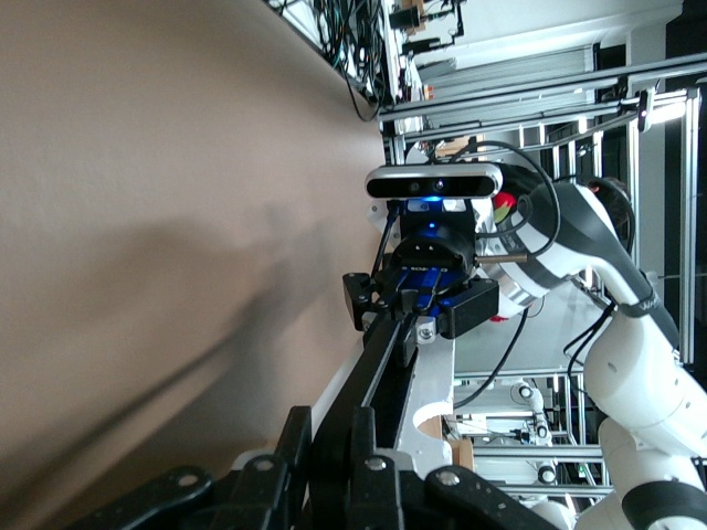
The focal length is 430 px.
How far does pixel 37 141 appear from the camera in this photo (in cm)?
23.2

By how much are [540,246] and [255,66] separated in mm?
386

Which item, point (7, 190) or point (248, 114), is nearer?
point (7, 190)

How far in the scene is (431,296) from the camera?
0.297m

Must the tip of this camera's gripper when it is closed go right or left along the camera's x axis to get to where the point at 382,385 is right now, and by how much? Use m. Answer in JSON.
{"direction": "right", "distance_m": 0.025}

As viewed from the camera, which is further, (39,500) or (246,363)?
(246,363)

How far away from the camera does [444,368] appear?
0.901ft

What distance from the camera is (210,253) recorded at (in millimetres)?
384

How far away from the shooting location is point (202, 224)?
376 millimetres

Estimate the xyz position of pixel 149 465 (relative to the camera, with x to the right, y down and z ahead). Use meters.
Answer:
(-0.142, 0.134, 0.291)

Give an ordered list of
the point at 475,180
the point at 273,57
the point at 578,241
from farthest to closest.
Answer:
1. the point at 273,57
2. the point at 578,241
3. the point at 475,180

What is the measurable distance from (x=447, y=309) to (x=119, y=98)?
270 millimetres

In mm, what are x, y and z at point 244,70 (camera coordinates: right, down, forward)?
(-127, -225, 480)

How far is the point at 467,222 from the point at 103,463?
29.3 centimetres

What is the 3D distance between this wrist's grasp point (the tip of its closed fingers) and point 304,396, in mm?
422

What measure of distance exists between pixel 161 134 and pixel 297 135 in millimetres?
314

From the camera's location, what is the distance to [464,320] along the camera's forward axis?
0.308m

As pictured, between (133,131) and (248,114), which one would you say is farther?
(248,114)

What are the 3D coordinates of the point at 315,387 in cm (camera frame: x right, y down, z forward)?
(-5.9, 16.7, 61.0)

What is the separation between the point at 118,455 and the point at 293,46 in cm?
59.4

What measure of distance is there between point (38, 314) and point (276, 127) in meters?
0.395

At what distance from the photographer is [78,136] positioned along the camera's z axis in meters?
0.258

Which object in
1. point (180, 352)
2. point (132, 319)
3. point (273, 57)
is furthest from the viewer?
point (273, 57)

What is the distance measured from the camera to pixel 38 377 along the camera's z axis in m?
0.222

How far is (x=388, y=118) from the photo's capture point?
1.355m

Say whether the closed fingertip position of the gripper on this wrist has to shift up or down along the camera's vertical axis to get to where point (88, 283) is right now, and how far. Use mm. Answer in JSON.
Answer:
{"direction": "up", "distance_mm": 54}

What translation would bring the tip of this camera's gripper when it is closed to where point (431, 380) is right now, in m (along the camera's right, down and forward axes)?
(0.056, 0.005, 0.097)
